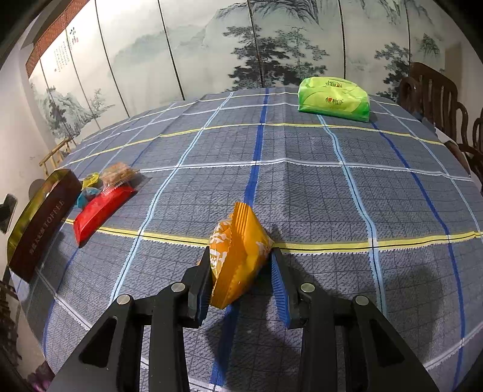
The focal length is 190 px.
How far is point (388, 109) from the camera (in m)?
0.314
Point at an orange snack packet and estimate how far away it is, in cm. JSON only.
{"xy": [240, 245], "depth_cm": 10.2}
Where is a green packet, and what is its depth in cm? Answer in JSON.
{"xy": [337, 97], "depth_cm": 25.2}
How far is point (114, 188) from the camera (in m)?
0.200
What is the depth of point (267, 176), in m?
0.191
